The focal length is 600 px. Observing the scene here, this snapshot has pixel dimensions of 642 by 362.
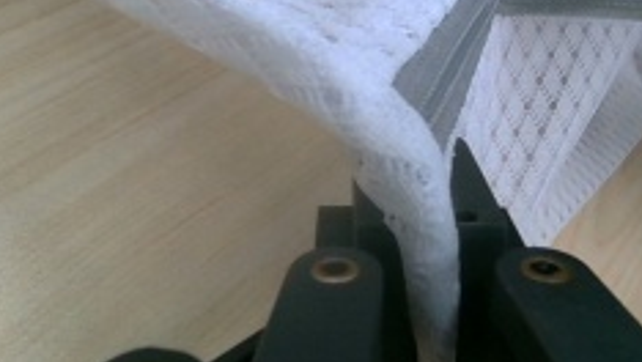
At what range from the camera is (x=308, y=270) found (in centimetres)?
7.3

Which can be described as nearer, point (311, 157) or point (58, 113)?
point (58, 113)

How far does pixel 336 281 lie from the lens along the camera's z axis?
0.234 feet

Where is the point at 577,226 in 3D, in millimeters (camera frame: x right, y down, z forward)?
(94, 16, 215)

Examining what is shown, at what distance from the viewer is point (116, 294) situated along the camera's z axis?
4.93 inches

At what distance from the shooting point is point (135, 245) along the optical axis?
130mm

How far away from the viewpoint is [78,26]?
0.453 feet

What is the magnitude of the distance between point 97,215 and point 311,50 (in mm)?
72

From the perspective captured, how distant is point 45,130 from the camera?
0.128m

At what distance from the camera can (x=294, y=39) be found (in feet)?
0.260

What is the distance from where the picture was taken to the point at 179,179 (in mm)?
140

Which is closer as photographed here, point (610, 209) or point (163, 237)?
point (163, 237)

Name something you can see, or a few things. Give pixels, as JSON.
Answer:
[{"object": "grey zipper", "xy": [456, 56]}]

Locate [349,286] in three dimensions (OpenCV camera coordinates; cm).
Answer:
(0.3, 1.2, 7.0)

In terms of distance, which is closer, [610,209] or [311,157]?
[311,157]

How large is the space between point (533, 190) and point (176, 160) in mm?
115
